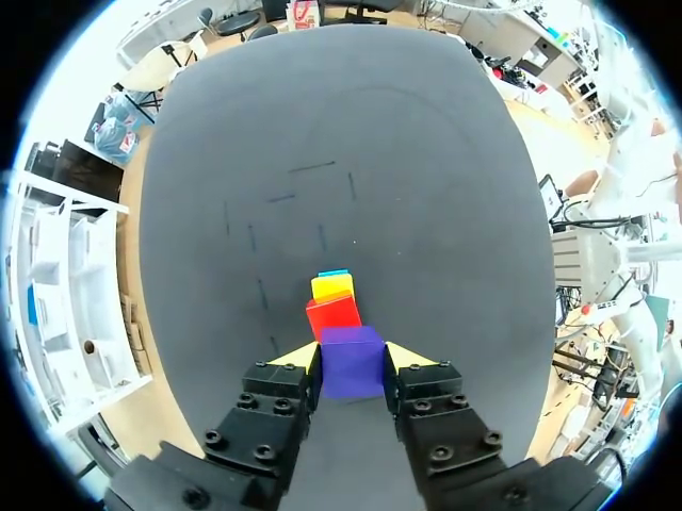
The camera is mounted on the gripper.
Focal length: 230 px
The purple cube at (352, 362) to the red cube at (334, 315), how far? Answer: 41mm
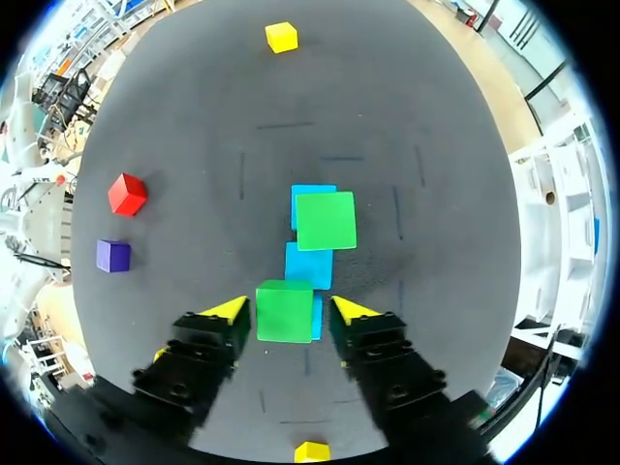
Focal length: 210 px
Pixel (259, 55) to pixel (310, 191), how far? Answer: 199mm
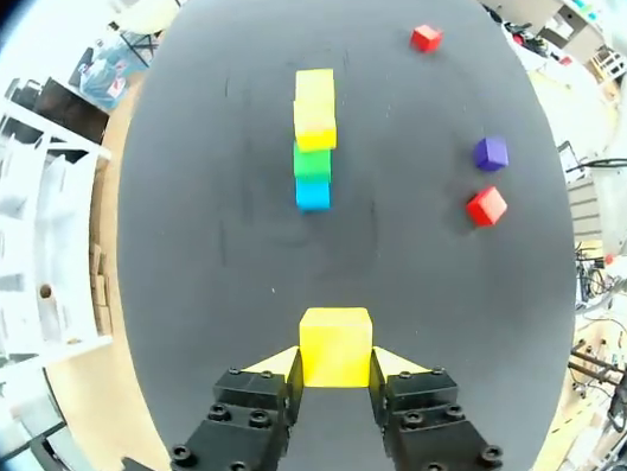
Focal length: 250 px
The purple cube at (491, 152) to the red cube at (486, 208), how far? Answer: 69mm
